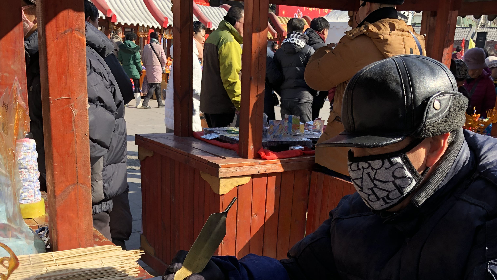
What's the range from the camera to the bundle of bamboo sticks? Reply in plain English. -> Close to 5.5ft.
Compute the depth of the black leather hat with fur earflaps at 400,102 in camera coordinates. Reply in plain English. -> Close to 4.4ft.
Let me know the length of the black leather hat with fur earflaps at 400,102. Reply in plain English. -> I'd guess 0.9ft.
